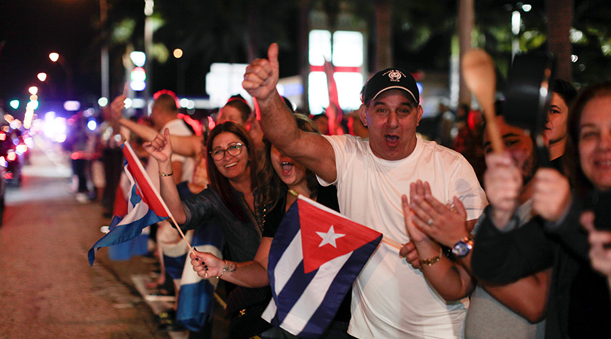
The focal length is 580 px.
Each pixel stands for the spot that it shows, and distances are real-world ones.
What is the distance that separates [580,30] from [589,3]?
26.6 inches

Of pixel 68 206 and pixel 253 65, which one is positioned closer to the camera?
pixel 253 65

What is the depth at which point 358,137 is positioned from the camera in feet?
10.9

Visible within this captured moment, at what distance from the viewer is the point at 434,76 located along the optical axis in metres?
57.0

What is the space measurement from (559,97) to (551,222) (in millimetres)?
1866

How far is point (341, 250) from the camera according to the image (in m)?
3.02

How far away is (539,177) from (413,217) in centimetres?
74

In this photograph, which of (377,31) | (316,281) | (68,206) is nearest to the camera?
(316,281)

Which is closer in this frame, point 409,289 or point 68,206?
point 409,289

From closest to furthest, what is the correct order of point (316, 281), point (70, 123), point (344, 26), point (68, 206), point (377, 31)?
point (316, 281)
point (68, 206)
point (377, 31)
point (70, 123)
point (344, 26)

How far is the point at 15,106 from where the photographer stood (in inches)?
280

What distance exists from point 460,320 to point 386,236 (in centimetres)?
58

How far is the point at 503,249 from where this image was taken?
1991mm

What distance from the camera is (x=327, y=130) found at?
8117mm

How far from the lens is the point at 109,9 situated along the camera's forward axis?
43.7 meters

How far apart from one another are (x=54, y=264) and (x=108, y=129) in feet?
24.8

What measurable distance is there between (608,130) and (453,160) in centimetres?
108

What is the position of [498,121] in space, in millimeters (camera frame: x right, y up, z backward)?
(983, 244, -2934)

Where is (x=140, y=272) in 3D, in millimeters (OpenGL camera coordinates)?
(-2499, -1555, -8711)

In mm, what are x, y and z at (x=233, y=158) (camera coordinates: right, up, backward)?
(-533, 78, -4250)

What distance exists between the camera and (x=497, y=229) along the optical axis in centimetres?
194

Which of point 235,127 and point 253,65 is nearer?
point 253,65

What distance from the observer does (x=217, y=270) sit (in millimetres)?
3461
